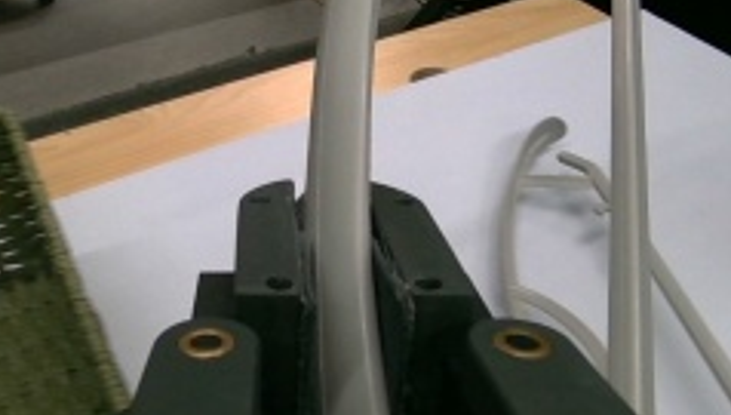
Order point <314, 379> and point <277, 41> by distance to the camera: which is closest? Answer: Point <314, 379>
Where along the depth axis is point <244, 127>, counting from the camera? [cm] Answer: 53.4 centimetres
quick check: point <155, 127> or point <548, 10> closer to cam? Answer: Point <155, 127>
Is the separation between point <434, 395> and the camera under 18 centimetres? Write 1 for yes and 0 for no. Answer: 1
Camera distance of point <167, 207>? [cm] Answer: 43.9 centimetres
